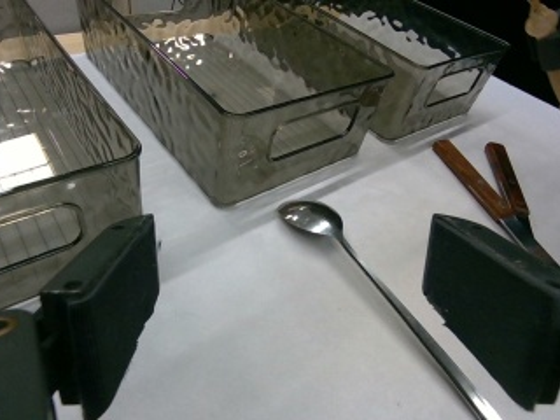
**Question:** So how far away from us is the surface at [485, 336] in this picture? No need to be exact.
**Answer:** 0.08 meters

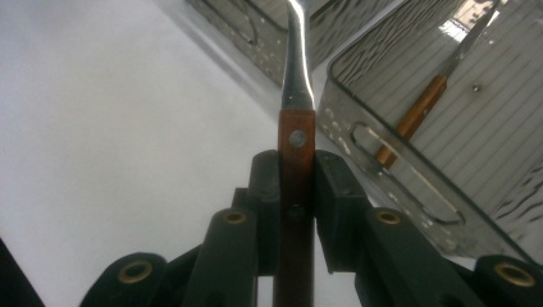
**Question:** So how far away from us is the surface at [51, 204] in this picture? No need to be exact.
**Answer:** 0.22 meters

